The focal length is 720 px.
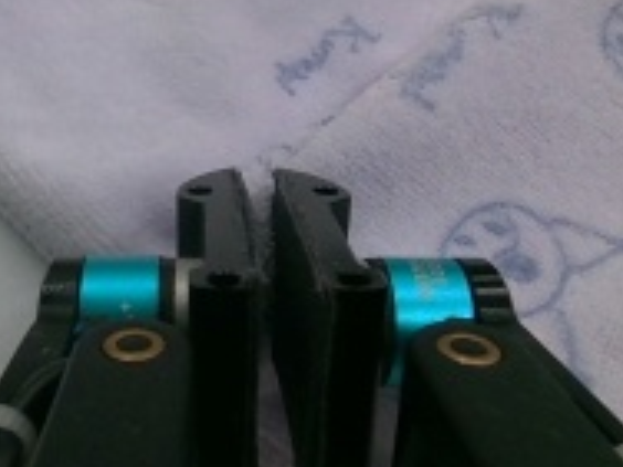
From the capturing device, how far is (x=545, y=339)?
4.25 inches

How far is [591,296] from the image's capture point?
114 millimetres

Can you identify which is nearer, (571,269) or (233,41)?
(571,269)

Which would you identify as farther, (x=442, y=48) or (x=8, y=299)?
(x=442, y=48)

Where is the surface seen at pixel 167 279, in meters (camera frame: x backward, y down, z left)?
(-0.082, 0.005, 0.017)

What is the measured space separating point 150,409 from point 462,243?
6.6 cm

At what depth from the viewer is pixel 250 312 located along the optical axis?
0.08m

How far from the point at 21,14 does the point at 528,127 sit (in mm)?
96

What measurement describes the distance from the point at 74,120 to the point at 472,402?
0.09 meters

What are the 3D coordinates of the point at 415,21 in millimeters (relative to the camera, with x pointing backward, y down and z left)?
(-156, -45, -21)

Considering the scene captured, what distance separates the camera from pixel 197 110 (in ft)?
0.41

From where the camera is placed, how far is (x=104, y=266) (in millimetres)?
83

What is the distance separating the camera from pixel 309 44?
0.15m

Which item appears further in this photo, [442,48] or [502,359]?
[442,48]

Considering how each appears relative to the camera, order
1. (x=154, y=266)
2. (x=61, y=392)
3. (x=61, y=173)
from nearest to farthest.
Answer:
(x=61, y=392)
(x=154, y=266)
(x=61, y=173)

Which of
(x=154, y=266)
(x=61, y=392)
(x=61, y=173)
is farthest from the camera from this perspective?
(x=61, y=173)

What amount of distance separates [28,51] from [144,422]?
0.313 feet

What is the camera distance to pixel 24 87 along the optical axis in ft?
0.41

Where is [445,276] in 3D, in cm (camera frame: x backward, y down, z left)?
(-8.7, 0.5, -1.5)

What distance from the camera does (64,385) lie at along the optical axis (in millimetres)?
63

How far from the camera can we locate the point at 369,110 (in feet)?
0.40

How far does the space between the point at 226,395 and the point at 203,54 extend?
0.253 ft
